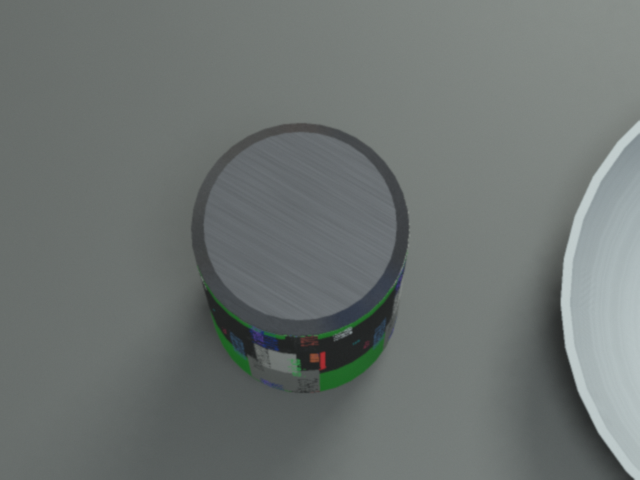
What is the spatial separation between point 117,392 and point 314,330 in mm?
138

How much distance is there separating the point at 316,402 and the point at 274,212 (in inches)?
5.07

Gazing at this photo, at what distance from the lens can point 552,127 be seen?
2.573ft

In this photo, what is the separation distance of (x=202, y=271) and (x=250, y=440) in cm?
12.4

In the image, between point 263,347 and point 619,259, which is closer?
point 263,347

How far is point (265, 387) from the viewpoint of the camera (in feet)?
2.507

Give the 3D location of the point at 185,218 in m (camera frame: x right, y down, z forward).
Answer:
(-0.048, -0.008, 0.778)

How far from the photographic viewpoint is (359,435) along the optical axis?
0.760m

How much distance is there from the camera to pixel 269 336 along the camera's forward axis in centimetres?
65.7

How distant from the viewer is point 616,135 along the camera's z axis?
2.571 ft

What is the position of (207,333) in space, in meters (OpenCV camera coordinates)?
(-0.040, 0.033, 0.769)

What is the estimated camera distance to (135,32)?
2.602 ft

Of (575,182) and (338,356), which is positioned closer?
(338,356)

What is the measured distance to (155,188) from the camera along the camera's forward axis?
2.560 feet

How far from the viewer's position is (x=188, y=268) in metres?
0.774

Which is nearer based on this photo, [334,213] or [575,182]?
[334,213]

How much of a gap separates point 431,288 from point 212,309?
106 mm
